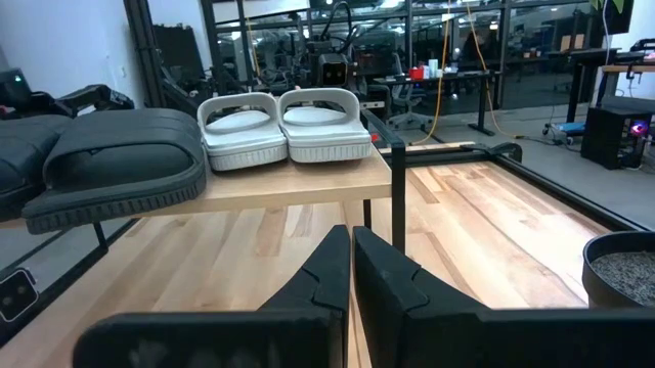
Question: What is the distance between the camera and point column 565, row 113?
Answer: I'd estimate 4.521 m.

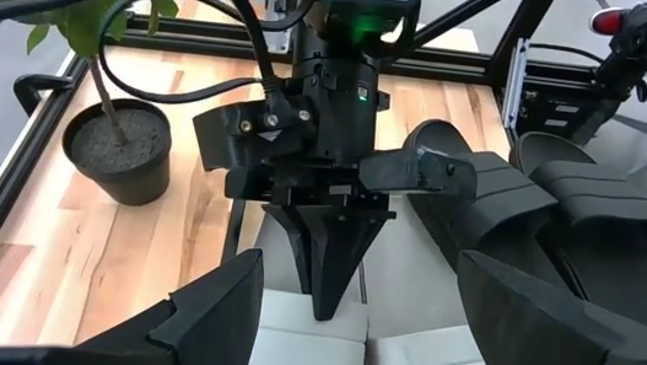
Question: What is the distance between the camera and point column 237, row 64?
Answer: I'd estimate 0.728 m.

